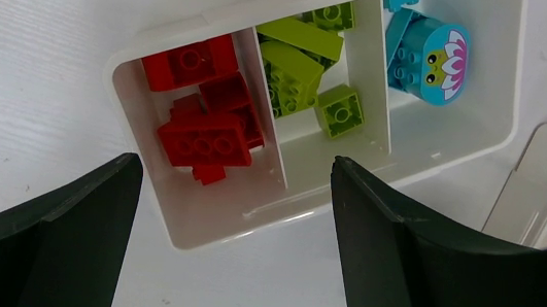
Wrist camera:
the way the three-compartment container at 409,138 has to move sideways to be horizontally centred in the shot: left.
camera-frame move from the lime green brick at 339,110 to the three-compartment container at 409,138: 5.7 cm to the right, 2.3 cm down and 0.1 cm back
